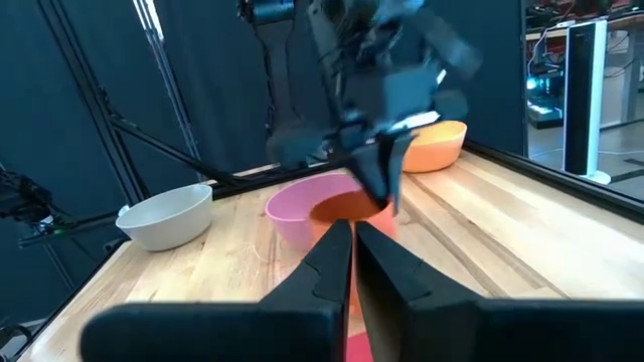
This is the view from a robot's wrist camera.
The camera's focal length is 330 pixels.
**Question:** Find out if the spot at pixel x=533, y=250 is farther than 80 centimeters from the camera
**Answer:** no

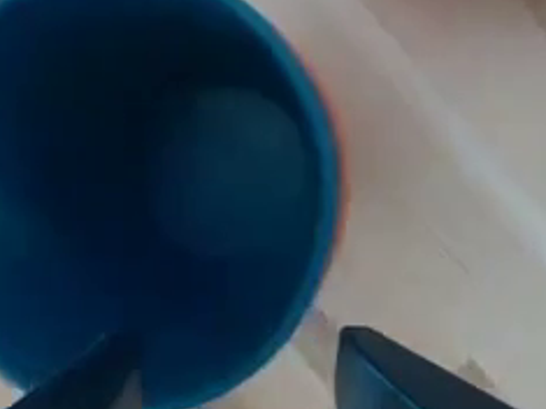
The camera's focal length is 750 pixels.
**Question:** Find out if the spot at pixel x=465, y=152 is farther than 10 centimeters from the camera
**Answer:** yes

